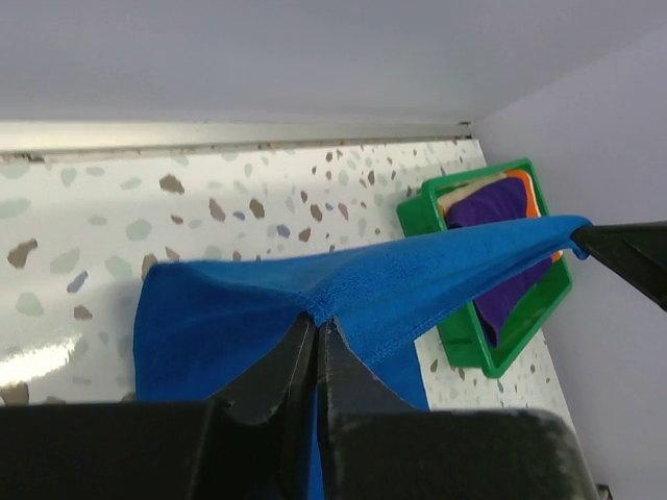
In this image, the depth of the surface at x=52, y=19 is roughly 20.2 cm.
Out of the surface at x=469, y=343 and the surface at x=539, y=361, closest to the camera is the surface at x=469, y=343.
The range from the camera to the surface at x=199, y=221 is 32.7 cm.
